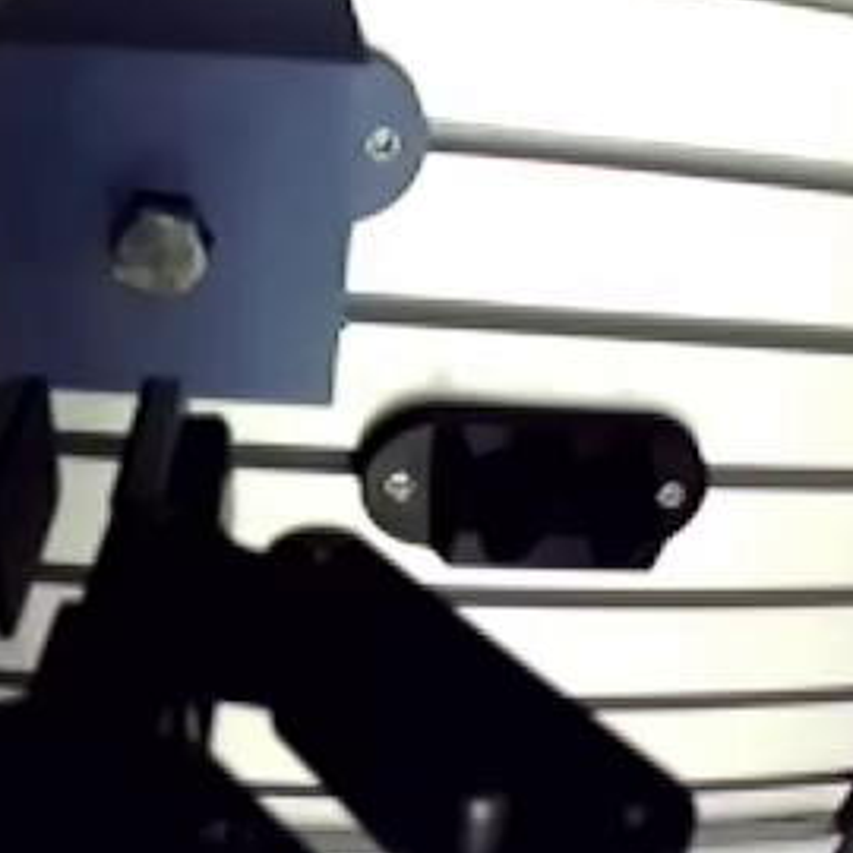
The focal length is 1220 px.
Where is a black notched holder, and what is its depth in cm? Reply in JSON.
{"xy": [529, 488], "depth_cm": 32.9}
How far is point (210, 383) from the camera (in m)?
0.25
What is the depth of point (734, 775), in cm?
42.5
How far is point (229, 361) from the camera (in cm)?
24.8
